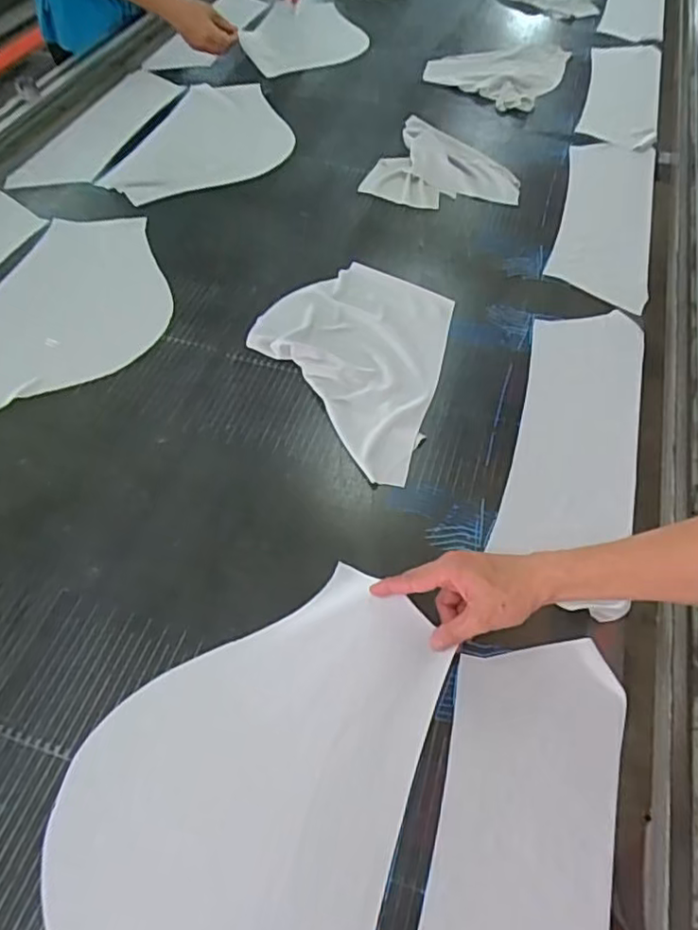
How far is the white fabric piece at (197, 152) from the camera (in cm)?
113.3
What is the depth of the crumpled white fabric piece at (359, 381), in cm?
82.8
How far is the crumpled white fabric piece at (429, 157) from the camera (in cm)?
108.5
